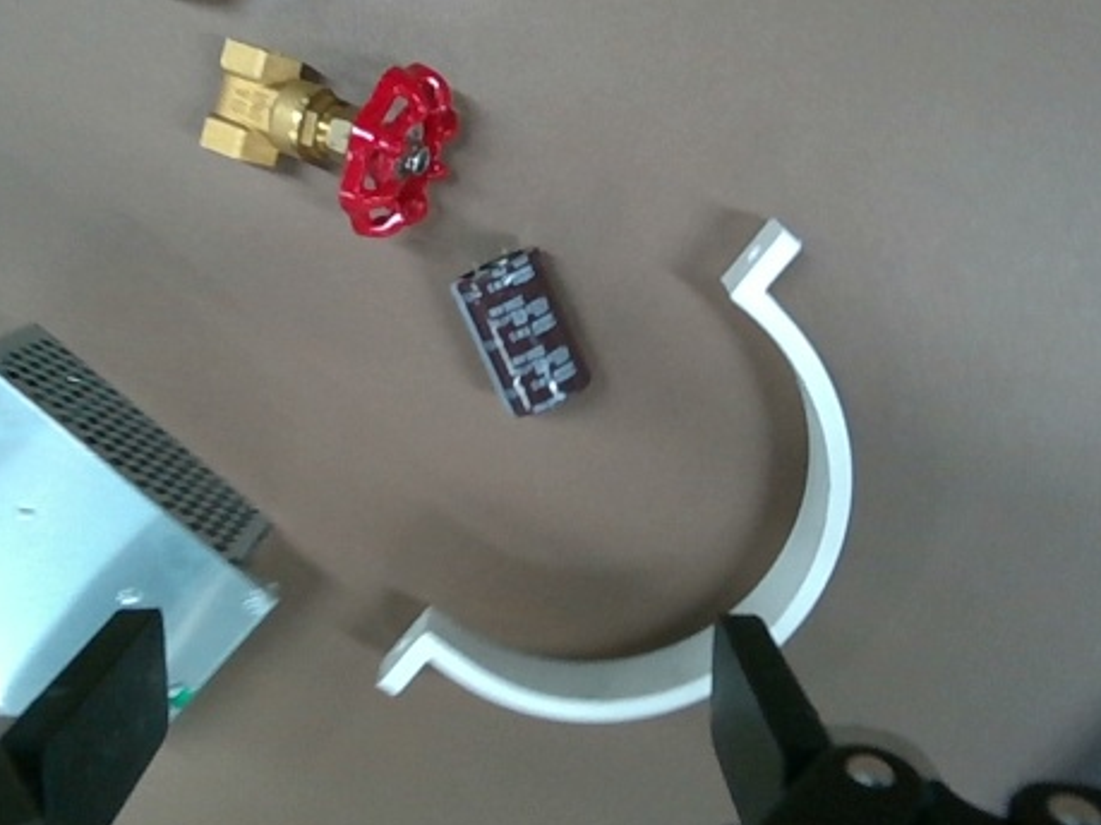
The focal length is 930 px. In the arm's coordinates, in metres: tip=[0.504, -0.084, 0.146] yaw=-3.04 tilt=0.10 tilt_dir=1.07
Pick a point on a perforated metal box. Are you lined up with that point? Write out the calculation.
Perforated metal box: at (34, 514)
Going straight down, the gripper lands at: (491, 420)
Gap right in the image: about -0.143 m
Gap up in the image: about -0.021 m
Image right, in the arm's axes = (cos(yaw), sin(yaw)) = (cos(-3.04), sin(-3.04)) = (-0.995, -0.101)
Image up, in the arm's axes = (-sin(yaw), cos(yaw)) = (0.101, -0.995)
Move = gap right * image right + gap up * image up = -0.143 * (-0.995, -0.101) + (-0.021) * (0.101, -0.995) = (0.140, 0.035) m
Goal = tip + move = (0.504, -0.084) + (0.140, 0.035) = (0.644, -0.049) m
Distance to move = sqrt(0.140^2 + 0.035^2) = 0.144 m
Lined up (within 0.02 m)? 0.144 >= 0.02, so no
